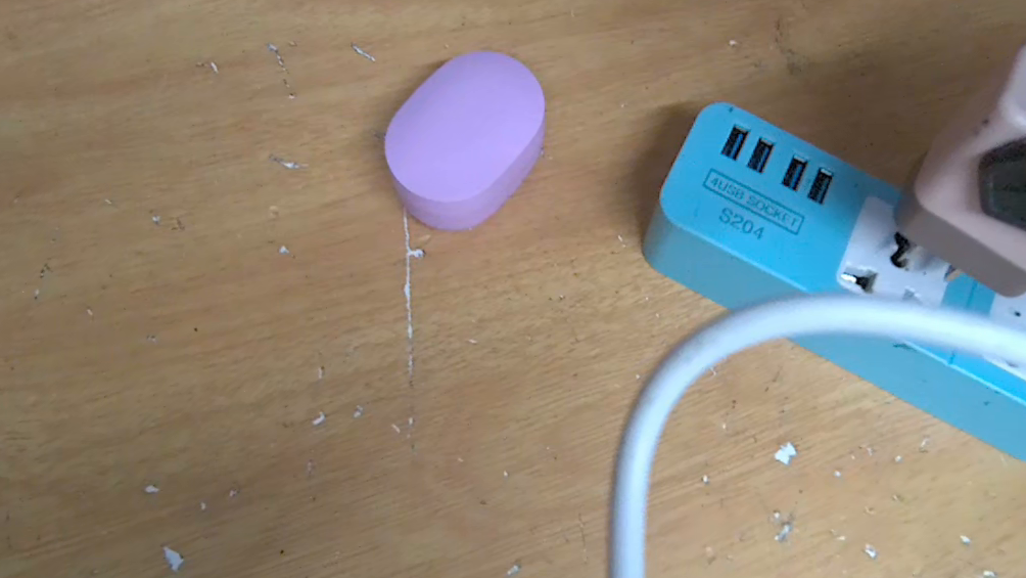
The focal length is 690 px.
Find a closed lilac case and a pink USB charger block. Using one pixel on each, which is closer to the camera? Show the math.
Closed lilac case: at (466, 138), depth ≈ 22.2 cm
Pink USB charger block: at (961, 203), depth ≈ 17.2 cm
Compare the depths: 17.2 < 22.2
Closer: pink USB charger block
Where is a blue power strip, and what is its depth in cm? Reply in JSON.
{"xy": [747, 215], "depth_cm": 21.8}
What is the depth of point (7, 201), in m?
0.226
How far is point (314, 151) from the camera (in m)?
0.242
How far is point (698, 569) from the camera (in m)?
0.215
